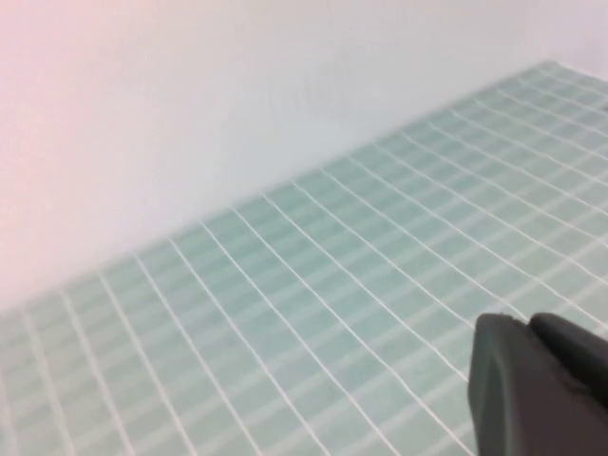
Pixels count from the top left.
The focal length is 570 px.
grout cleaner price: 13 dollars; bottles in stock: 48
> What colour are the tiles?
The tiles are a pale grey-green.
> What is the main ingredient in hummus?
Chickpeas
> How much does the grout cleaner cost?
The grout cleaner costs 13 dollars.
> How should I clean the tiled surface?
Wipe it gently with a soft damp cloth and a mild cleaner, avoiding anything abrasive that could wear the grout.
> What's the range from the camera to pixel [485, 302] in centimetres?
58.9 cm
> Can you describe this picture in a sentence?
A pale green tiled surface with light grout lines meets a plain whitish wall, and a dark gripper shows at the lower right edge.
